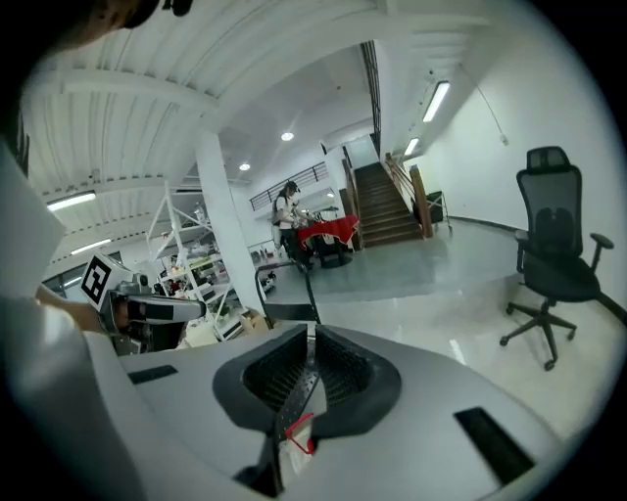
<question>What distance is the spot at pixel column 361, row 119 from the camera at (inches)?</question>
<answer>Estimated at 197.2 inches.</answer>
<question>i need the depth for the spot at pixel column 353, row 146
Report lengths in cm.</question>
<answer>Around 663.8 centimeters.</answer>
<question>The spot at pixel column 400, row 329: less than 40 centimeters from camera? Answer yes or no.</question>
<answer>no</answer>
